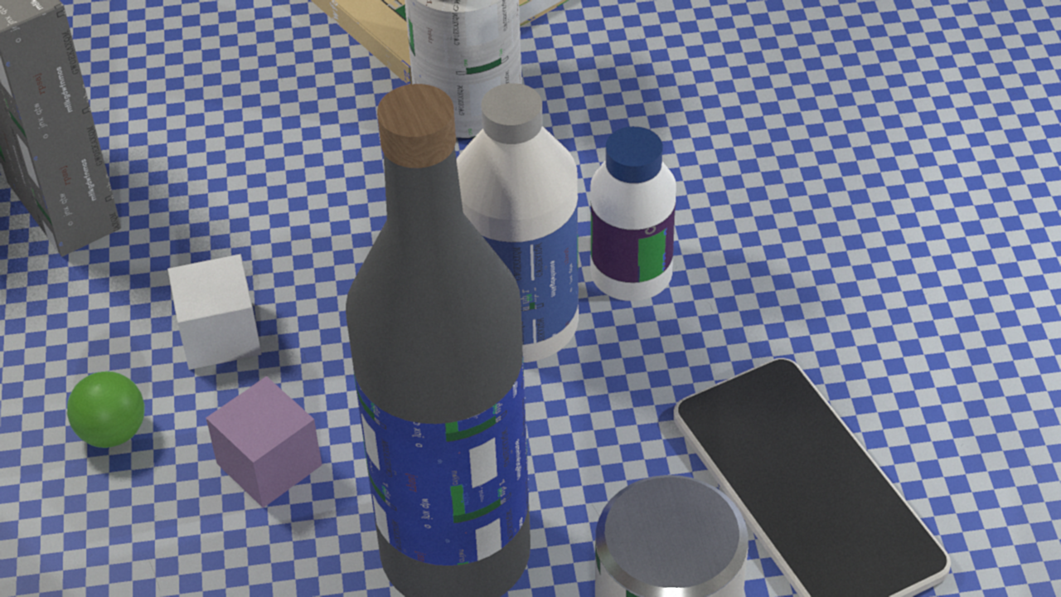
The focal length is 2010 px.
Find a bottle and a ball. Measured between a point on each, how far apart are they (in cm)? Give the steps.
Bottle: pixel (632, 216), depth ≈ 106.4 cm
Ball: pixel (105, 409), depth ≈ 102.8 cm
Gap across the image ≈ 28.9 cm
Depth gap = 106.4 - 102.8 = 3.6 cm
Distance = √(gap across the image² + depth gap²) = √(28.9² + 3.6²) = 29.1 cm
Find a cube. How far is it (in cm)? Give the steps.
Position in the image: (264, 441)
Opposite edges: (234, 398), (296, 483)
Size in the image = √((296 - 234)² + (483 - 398)²) = 105 px
Physical size ≈ 5.4 cm
Distance = focal length × physical size / size in the image = 2010 × 5.4 / 105 = 103.4 cm
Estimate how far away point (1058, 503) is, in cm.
101.9
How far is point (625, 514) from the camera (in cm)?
87.3
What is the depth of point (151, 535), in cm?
101.9
